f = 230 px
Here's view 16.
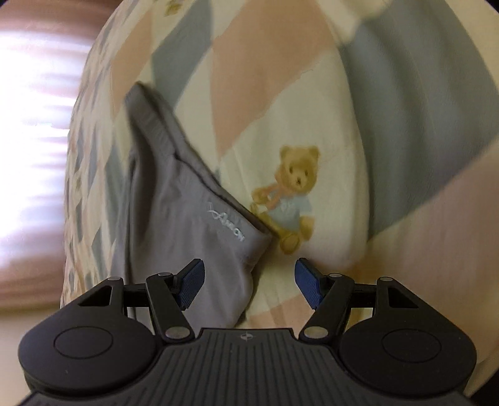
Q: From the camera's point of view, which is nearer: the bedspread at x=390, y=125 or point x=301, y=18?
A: The bedspread at x=390, y=125 is closer.
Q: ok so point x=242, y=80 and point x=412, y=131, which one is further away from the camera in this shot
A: Point x=242, y=80 is the farther one.
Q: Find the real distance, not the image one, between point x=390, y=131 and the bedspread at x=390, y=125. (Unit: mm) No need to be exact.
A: Close to 4 millimeters.
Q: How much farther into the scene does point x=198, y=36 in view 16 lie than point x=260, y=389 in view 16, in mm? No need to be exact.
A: My estimate is 205 millimeters.
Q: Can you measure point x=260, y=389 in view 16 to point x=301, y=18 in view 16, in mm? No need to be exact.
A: It comes to 250 millimeters.
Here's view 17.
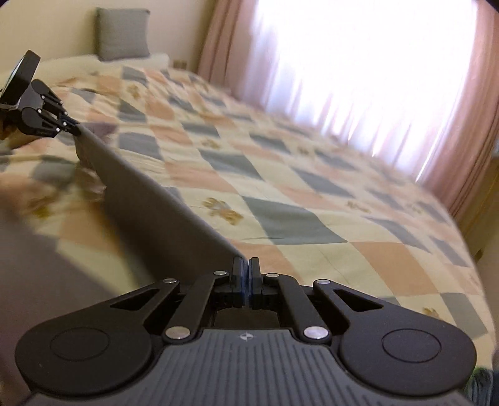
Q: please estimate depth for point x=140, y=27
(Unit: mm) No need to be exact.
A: Depth: 1095 millimeters.
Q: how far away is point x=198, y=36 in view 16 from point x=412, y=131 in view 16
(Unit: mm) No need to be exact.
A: Approximately 286 millimeters.
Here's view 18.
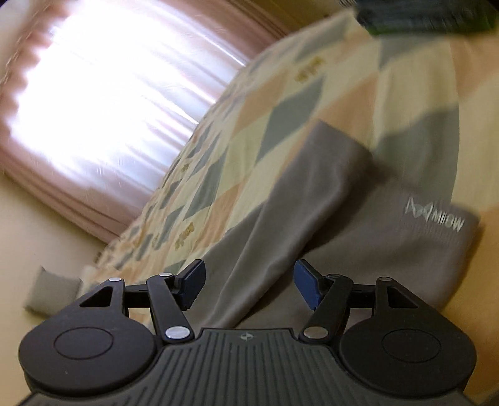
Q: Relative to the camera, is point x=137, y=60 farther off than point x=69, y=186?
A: nope
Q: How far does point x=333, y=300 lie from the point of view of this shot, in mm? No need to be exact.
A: Its depth is about 75 millimeters.
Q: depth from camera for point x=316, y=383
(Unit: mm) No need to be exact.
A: 39 millimeters.
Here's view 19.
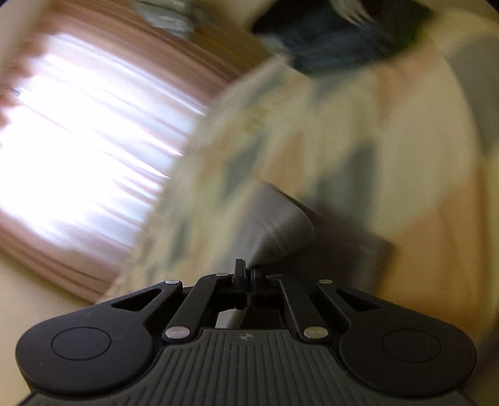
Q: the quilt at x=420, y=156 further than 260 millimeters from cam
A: nope
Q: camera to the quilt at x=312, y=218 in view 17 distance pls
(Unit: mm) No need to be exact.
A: The camera is 495 millimeters from the quilt at x=312, y=218 in view 17.
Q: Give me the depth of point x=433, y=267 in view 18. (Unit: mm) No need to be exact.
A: Estimated at 98 millimeters.
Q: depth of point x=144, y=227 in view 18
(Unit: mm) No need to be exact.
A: That's 1066 millimeters.
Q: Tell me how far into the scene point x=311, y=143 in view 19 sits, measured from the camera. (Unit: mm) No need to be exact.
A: 287 millimeters, roughly.
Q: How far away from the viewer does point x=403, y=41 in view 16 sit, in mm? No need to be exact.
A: The camera is 110 millimeters from point x=403, y=41 in view 16.
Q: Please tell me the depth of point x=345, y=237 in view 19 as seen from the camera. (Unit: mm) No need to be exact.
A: 186 millimeters from the camera.
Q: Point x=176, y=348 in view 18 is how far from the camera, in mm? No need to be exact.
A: That's 50 millimeters.
